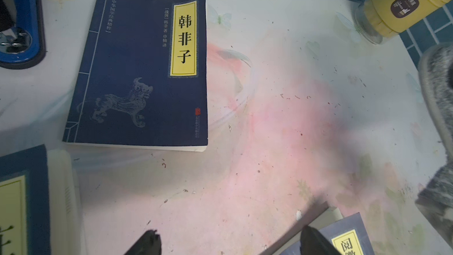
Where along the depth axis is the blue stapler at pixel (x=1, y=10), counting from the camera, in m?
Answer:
about 0.145 meters
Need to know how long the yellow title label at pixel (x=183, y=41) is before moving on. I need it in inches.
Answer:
about 3.5 inches
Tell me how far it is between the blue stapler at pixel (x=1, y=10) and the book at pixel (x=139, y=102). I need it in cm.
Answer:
about 11.3 centimeters
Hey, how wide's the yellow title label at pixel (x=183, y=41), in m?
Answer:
about 0.029 meters
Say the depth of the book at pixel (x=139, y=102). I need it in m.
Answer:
about 0.200 meters
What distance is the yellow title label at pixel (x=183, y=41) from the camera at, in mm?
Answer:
about 227 millimeters
